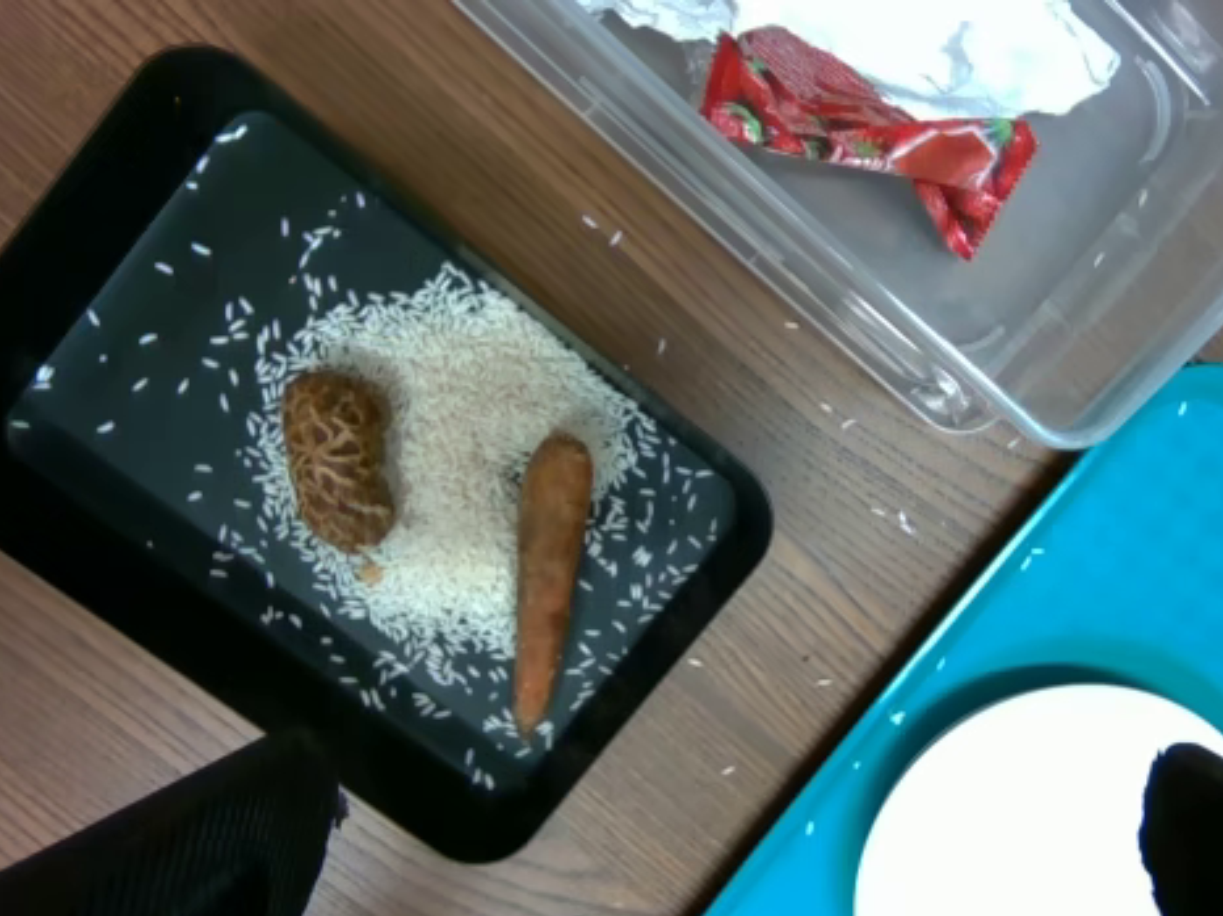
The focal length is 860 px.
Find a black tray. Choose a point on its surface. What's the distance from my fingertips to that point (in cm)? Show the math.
Where the fingertips would meet: pixel (732, 776), depth ≈ 9.5 cm
Black tray: pixel (69, 494), depth ≈ 32.9 cm
Ahead = object depth - fingertip depth = 32.9 - 9.5 = 23.4 cm
Right of the fingertips ≈ -26.1 cm
Down from the fingertips ≈ -2.6 cm
Distance = sqrt(ahead^2 + right^2 + down^2) = sqrt(23.4^2 + (-26.1)^2 + (-2.6)^2) = 35.2 cm
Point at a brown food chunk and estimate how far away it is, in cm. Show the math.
Position in the image: (331, 405)
Edge pixels: (331, 373), (345, 551)
Apparent span = sqrt((345 - 331)^2 + (551 - 373)^2) = 179 px
Physical span ≈ 6.7 cm
Depth = focal length * physical span / apparent span = 860 * 6.7 / 179 = 32.2 cm
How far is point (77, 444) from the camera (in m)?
0.33
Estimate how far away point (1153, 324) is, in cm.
26.9
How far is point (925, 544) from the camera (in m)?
0.36
